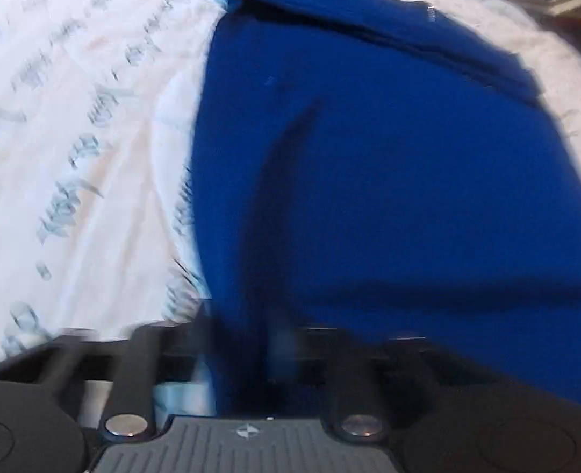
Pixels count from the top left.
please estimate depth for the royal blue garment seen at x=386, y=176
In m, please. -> 0.254 m.
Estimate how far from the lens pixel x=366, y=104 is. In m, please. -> 0.296 m.
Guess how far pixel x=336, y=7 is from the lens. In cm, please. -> 38.9 cm.
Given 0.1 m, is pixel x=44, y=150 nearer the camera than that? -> No.
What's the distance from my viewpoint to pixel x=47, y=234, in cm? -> 16.3 cm.
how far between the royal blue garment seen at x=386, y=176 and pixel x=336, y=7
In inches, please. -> 9.9 in.
